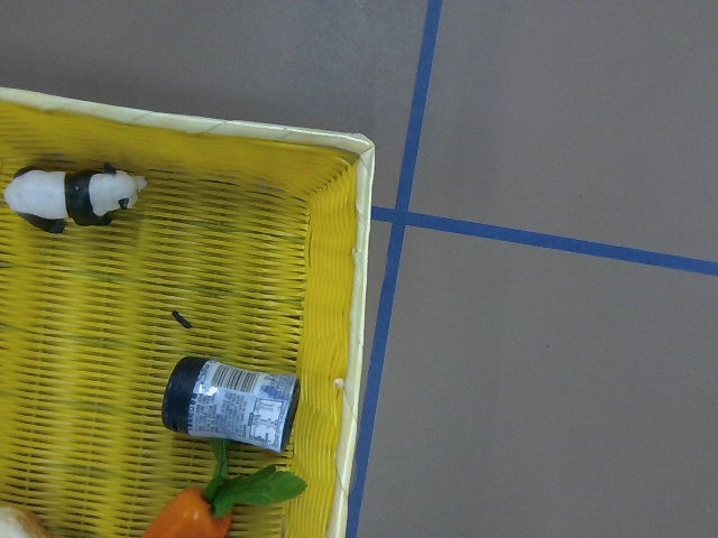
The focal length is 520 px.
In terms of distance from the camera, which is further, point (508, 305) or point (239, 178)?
point (508, 305)

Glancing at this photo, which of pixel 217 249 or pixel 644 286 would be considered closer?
pixel 217 249

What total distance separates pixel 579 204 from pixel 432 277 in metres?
0.125

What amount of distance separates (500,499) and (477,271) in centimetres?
17.0

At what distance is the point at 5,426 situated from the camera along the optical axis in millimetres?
350

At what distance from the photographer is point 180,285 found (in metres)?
0.361

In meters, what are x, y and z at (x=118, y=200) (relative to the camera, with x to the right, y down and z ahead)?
(-0.153, -0.043, 0.328)

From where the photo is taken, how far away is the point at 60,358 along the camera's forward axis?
0.355 meters

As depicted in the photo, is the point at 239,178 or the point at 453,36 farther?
the point at 453,36

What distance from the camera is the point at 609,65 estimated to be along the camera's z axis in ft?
1.284

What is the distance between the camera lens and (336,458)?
0.307 m

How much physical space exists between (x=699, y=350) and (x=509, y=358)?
0.150 meters

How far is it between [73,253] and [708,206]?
0.469 metres

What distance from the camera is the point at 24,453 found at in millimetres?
351

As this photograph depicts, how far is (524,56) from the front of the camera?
1.269 feet

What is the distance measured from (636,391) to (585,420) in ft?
0.151

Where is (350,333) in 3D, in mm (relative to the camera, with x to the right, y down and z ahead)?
(-5, 39, 305)

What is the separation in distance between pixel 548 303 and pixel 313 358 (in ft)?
0.591

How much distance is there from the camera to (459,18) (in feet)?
1.259

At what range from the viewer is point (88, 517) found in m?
0.356

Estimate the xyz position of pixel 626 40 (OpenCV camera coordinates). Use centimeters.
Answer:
(20.3, -17.2, 39.2)
